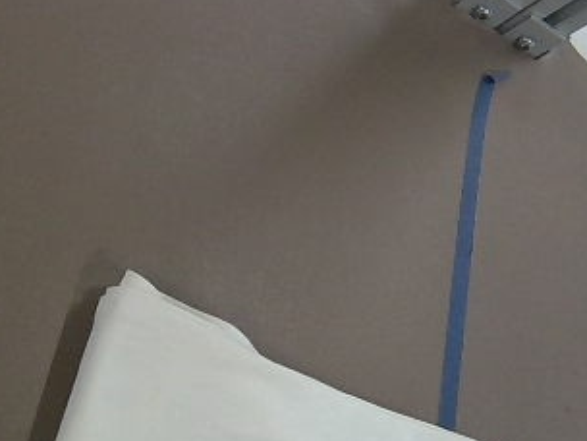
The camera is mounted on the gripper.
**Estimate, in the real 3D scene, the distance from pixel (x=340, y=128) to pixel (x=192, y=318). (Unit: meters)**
Roughly 0.125 m in a straight line.

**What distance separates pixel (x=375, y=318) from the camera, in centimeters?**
Approximately 38.7 cm.

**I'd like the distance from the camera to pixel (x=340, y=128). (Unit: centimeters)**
Looks like 41.1 cm.

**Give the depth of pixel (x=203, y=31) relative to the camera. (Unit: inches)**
Around 15.1 in.

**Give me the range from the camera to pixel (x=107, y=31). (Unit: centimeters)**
Depth: 35.3 cm.

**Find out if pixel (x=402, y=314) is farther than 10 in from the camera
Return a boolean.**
true

